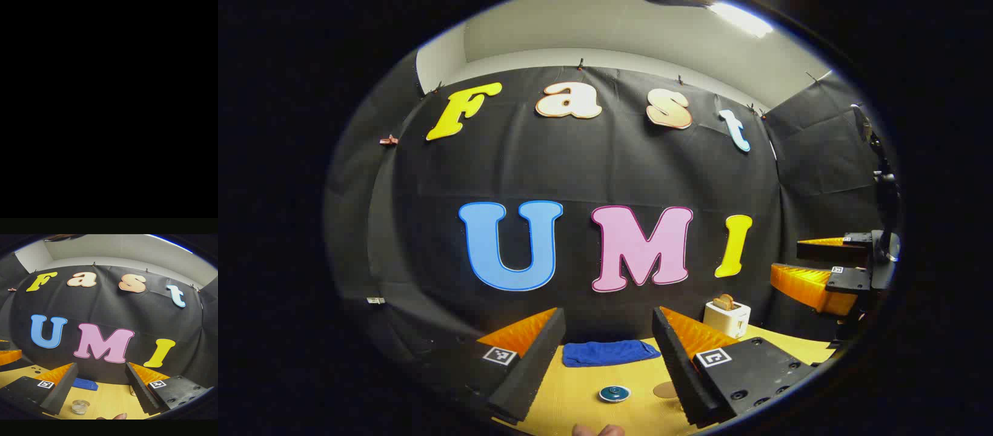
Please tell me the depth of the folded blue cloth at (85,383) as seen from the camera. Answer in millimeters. 698 mm.
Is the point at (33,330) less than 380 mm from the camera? No.
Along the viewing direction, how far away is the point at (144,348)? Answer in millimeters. 743 mm.
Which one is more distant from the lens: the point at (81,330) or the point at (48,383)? The point at (81,330).
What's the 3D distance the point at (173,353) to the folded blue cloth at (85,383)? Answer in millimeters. 888 mm.
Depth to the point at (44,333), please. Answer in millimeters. 657 mm.
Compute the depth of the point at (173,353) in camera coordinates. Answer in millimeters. 763 mm.
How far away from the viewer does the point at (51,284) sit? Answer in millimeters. 676 mm.
